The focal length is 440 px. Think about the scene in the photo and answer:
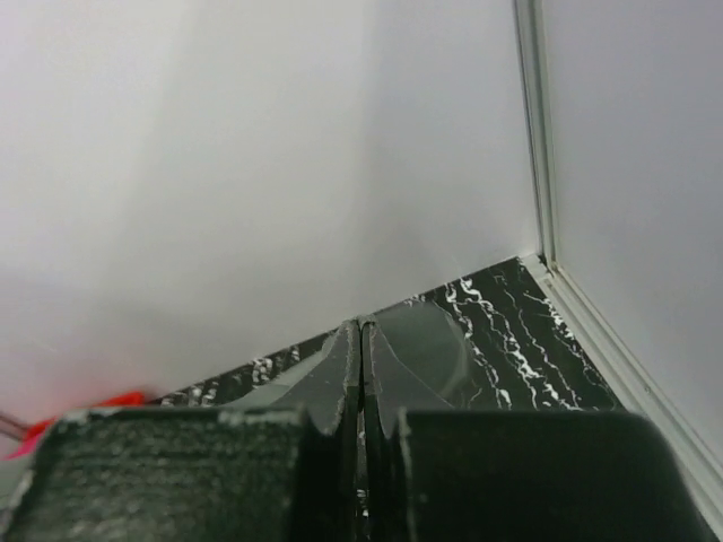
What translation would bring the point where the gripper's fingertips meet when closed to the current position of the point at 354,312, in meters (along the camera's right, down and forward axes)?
(-0.023, 0.057, 0.790)

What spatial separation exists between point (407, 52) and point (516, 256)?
1.579ft

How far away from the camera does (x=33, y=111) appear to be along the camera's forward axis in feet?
1.859

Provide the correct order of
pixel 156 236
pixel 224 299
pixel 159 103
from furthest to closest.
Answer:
pixel 224 299, pixel 156 236, pixel 159 103

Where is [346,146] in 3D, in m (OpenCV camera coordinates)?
(-0.031, -0.201, 0.686)

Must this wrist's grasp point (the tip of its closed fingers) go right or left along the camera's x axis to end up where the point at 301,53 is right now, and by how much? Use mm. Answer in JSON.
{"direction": "left", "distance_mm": 85}

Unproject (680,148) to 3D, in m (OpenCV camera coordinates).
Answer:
(0.314, -0.127, 0.436)

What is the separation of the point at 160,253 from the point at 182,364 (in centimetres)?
30.2

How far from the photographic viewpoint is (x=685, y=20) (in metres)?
0.379

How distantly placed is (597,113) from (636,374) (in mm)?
407

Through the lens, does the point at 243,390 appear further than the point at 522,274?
No

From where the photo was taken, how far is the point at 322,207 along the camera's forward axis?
752mm

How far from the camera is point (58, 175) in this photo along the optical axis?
627mm

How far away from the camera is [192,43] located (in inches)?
21.77

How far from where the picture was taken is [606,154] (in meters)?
0.569

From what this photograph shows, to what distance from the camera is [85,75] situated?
55.2 centimetres

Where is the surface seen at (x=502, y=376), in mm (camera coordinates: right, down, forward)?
(230, 170, 746)

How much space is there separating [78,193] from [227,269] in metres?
0.255

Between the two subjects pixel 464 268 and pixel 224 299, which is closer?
pixel 224 299

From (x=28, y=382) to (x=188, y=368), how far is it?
30.6cm

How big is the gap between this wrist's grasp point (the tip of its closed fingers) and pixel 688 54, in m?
0.431

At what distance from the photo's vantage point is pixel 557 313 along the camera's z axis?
0.791 metres

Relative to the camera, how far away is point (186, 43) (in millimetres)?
552

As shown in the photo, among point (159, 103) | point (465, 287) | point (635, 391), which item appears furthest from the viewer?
point (465, 287)

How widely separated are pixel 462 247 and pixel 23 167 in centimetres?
72.8

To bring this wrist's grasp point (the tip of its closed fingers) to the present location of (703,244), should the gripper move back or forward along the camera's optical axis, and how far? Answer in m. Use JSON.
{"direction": "forward", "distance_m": 0.308}
